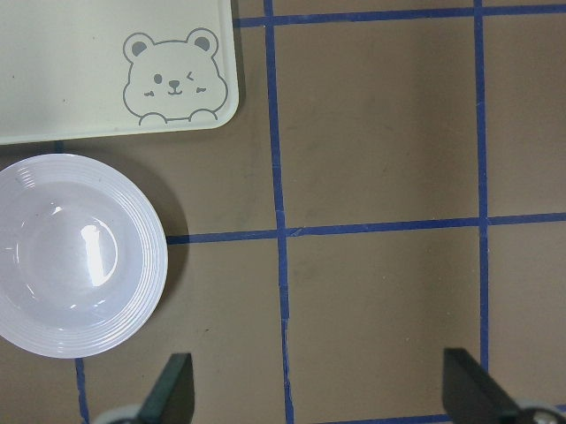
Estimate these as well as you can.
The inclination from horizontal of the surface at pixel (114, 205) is 33 deg.
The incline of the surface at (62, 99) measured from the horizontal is 0 deg.
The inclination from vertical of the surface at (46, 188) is 65 deg.
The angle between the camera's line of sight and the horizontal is 85 deg.
